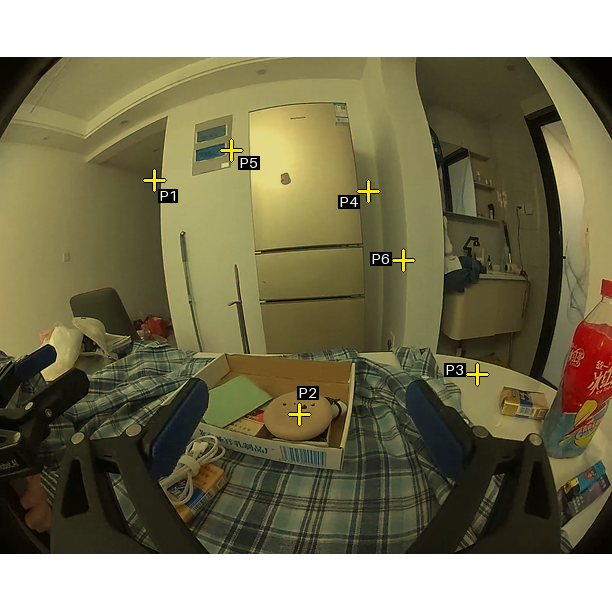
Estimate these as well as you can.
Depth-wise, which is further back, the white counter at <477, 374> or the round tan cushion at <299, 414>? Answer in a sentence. Depth comparison of the white counter at <477, 374> and the round tan cushion at <299, 414>: the farther is the white counter.
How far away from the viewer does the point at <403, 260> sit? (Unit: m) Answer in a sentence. The photo places the point at <403, 260> at a depth of 1.22 m.
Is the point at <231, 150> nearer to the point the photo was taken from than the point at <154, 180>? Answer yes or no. yes
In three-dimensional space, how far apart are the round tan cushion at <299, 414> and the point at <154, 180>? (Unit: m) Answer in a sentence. The Euclidean distance from the round tan cushion at <299, 414> to the point at <154, 180> measures 4.13 m.
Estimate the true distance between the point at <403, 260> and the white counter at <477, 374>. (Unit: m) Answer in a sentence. As the crow flies, the point at <403, 260> to the white counter at <477, 374> is 0.99 m.
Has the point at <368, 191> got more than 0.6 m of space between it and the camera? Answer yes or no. yes
